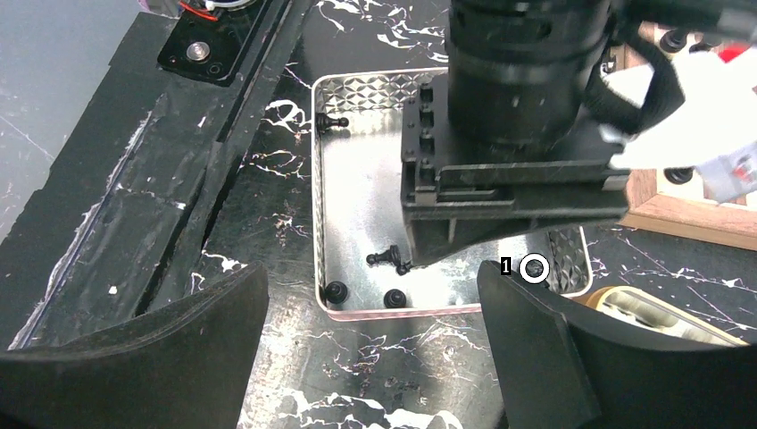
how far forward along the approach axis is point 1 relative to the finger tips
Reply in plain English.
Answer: 0.064 metres along the approach axis.
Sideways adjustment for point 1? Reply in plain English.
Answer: About 0.111 metres to the right.
